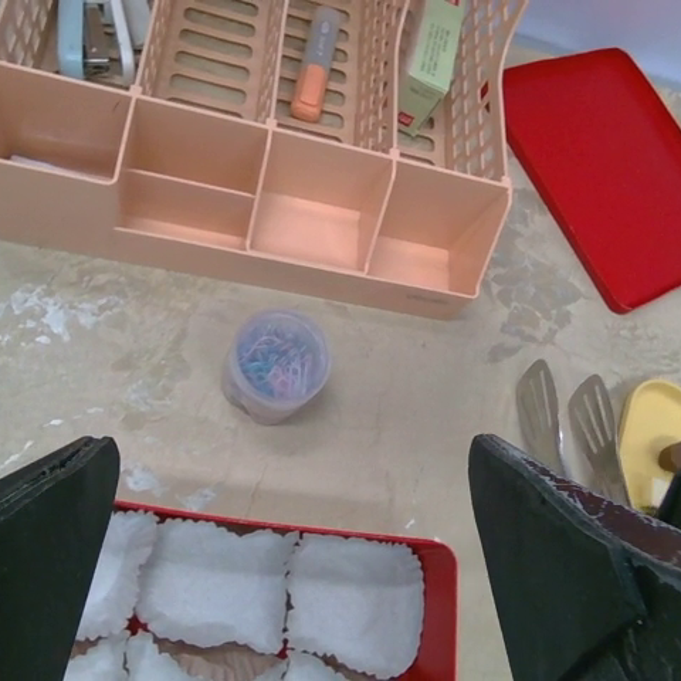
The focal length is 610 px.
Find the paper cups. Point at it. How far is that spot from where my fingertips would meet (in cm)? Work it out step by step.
Where the fingertips would meet: pixel (290, 450), depth ≈ 14.8 cm
Paper cups: pixel (216, 582), depth ≈ 33.0 cm
Ahead = object depth - fingertip depth = 33.0 - 14.8 = 18.2 cm
Right of the fingertips ≈ -5.0 cm
Down from the fingertips ≈ 10.3 cm
Distance = √(ahead² + right² + down²) = √(18.2² + (-5.0)² + 10.3²) = 21.5 cm
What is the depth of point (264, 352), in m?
0.355
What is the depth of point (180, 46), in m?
0.475
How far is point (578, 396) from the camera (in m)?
0.469
